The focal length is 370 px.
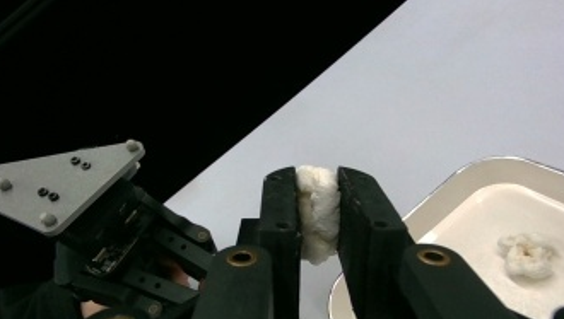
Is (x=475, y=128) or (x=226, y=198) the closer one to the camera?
(x=475, y=128)

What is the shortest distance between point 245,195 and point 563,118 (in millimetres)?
299

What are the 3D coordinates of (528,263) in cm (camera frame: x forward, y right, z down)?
(17.6, 12.0, 5.0)

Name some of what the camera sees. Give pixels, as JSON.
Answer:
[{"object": "white marshmallow", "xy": [317, 208]}]

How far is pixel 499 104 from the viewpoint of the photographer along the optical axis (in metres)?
0.287

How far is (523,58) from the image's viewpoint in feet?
1.013

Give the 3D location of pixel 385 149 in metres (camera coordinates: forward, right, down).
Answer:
(0.333, 0.093, -0.009)

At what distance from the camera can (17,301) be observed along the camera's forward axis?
35.7cm

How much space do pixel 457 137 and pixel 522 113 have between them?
46mm

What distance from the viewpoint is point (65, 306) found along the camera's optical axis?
263 mm

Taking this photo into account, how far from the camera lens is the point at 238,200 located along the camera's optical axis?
0.425 metres

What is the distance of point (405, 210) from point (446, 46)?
0.220 metres

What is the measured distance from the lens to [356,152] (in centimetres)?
35.7

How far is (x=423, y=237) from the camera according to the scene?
23.7 centimetres

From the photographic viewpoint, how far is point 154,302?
0.649ft

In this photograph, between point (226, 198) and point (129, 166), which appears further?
point (226, 198)

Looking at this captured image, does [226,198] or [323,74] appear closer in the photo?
[226,198]

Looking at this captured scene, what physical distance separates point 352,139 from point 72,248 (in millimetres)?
267
